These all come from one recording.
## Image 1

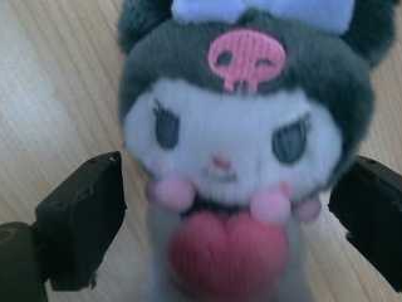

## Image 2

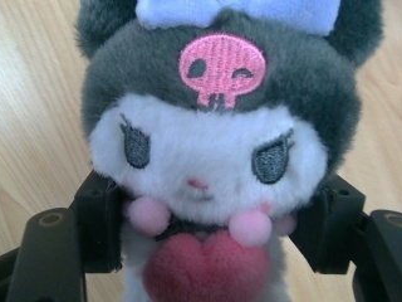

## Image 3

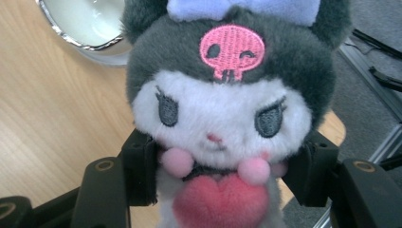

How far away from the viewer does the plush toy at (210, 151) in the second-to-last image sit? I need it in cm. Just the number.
6.7
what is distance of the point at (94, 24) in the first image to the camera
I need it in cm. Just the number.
11.0
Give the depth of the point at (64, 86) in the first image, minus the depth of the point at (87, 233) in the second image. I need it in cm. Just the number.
4.1
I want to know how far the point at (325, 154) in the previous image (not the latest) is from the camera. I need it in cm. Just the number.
7.2
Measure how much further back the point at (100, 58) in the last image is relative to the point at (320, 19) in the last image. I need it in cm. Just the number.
23.4
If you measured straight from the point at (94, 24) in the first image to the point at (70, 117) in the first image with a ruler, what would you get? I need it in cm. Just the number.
3.9
